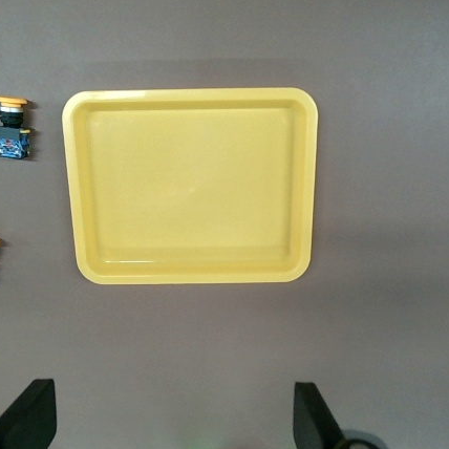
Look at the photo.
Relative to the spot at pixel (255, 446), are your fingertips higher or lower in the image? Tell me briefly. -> The fingertips are higher in the image.
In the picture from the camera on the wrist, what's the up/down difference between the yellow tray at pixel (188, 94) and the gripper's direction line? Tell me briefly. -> Roughly 0.209 m up.
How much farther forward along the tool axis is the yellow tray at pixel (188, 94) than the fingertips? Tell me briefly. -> 0.393 m in the pointing direction.
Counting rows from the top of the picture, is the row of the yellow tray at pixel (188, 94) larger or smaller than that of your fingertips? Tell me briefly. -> The row number is smaller for the yellow tray at pixel (188, 94).
